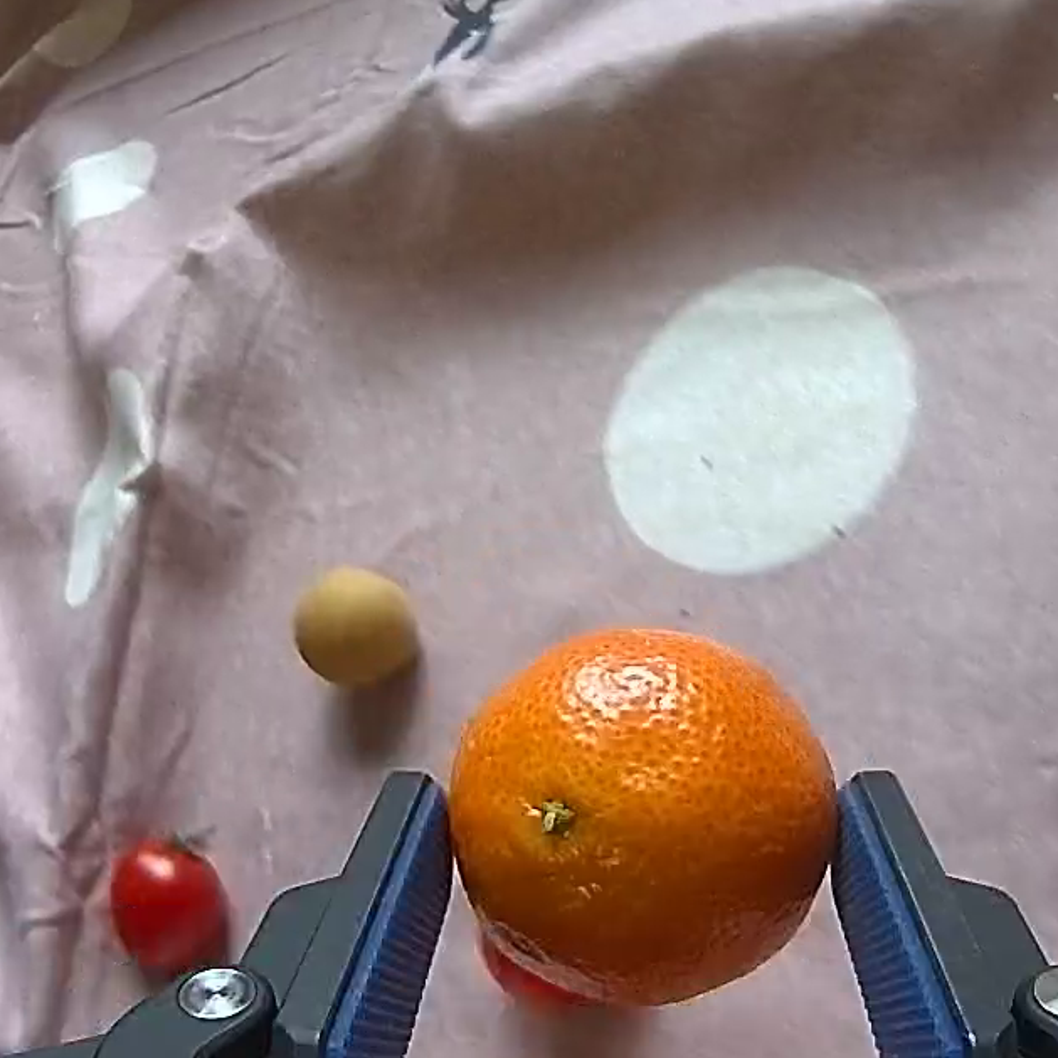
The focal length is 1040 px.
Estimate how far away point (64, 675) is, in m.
0.240
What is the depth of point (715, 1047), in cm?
16.5
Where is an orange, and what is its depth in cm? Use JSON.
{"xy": [645, 793], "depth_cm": 10.2}
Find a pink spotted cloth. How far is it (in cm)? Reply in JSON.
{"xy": [821, 26], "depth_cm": 21.8}
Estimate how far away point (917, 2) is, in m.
0.208
